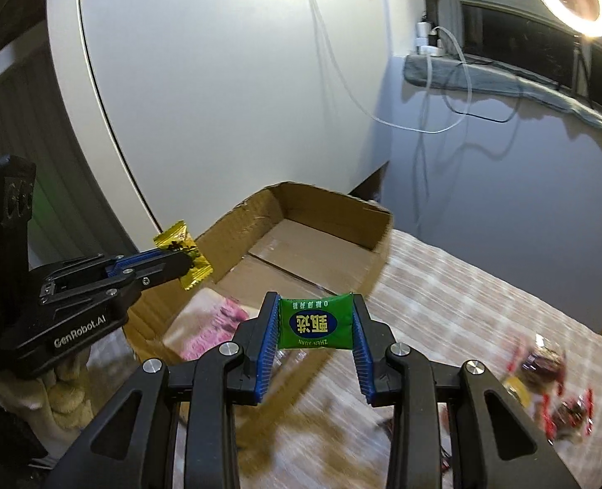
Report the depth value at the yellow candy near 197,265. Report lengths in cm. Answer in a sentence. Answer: The estimated depth of the yellow candy near 197,265 from the camera is 18.2 cm.
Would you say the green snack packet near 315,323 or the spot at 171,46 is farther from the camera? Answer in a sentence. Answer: Comparing the green snack packet near 315,323 with the spot at 171,46, the object at greater depth is the spot at 171,46.
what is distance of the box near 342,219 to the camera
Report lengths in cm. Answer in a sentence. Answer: The camera sees the box near 342,219 at a depth of 29.8 cm.
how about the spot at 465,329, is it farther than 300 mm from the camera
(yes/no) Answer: no
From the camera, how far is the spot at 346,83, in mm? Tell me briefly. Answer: The spot at 346,83 is at a depth of 435 mm.
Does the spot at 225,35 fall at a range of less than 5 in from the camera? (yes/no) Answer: no
